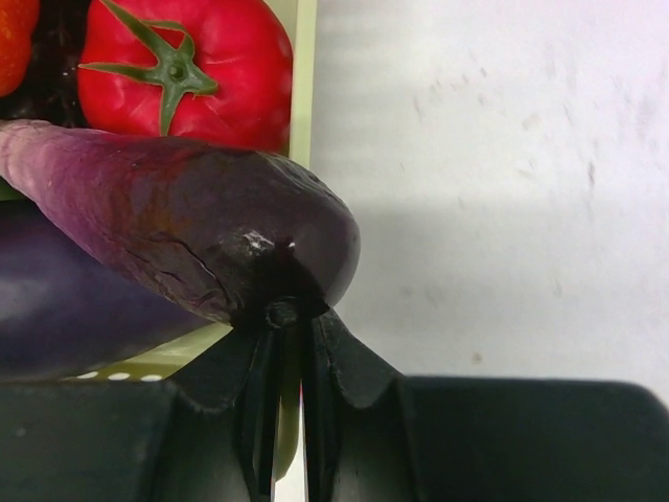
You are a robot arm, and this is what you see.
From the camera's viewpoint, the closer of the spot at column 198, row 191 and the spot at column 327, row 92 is the spot at column 198, row 191.
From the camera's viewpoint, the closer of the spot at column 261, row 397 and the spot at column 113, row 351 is the spot at column 261, row 397.
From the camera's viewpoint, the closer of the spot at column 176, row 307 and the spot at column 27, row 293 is the spot at column 27, row 293.
